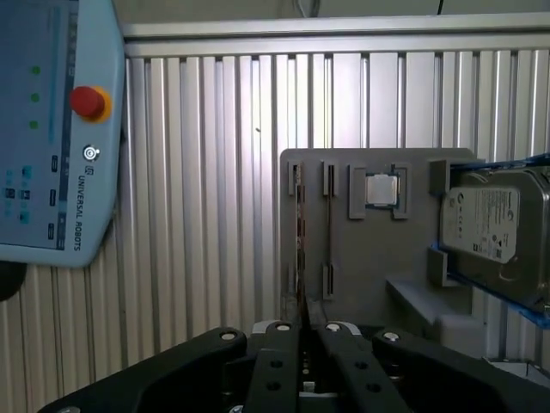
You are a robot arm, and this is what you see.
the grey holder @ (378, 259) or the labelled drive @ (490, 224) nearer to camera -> labelled drive
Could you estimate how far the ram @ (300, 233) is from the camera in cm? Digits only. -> 36.3
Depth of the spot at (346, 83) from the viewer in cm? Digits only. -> 36.3
